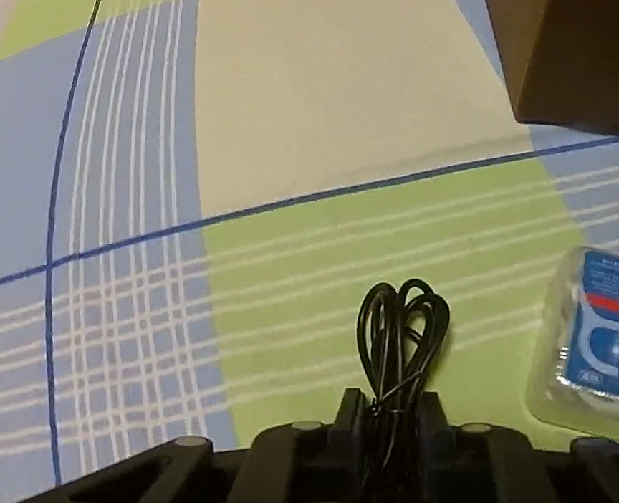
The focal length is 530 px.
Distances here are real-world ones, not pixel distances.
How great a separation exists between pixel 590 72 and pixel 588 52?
0.011 m

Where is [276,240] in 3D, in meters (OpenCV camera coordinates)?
(-0.013, -0.004, 0.208)

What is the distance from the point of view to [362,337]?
0.179 meters

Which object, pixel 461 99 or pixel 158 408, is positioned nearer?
pixel 158 408

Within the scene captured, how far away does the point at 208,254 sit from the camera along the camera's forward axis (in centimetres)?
20.8

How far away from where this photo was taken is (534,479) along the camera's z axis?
7.4cm

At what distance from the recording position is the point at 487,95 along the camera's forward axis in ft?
0.770

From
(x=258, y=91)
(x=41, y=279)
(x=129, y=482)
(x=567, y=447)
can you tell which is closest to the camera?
(x=129, y=482)

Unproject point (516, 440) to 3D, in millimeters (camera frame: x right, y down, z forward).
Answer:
(38, 35, 89)

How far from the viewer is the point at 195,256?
208 mm

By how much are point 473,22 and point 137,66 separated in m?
0.184

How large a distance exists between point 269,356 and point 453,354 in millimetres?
64

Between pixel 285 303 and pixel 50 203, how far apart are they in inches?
5.01

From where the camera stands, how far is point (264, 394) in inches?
7.01

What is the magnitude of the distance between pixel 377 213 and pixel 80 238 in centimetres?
12.8

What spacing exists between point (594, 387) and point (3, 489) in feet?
0.697

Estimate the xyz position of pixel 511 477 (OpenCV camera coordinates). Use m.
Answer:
(0.032, 0.036, 0.076)

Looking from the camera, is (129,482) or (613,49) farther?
(613,49)

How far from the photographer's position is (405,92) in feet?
0.787

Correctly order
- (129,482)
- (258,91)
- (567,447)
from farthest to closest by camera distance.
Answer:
(258,91)
(567,447)
(129,482)

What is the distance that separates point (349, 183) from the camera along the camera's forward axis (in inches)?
8.57

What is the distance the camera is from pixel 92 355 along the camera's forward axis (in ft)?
0.630

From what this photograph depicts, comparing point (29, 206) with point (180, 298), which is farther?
point (29, 206)
